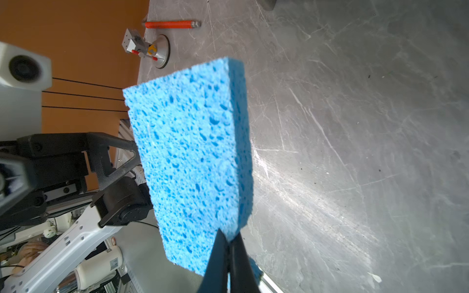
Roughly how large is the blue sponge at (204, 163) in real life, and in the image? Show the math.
Physical size ≈ 7.9 cm
Edges: (180, 70), (222, 231)
Size in pixels = √((222 - 180)² + (231 - 70)²) = 166 px
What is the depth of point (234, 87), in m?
0.070
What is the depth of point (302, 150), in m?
0.241
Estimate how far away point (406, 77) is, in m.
0.176
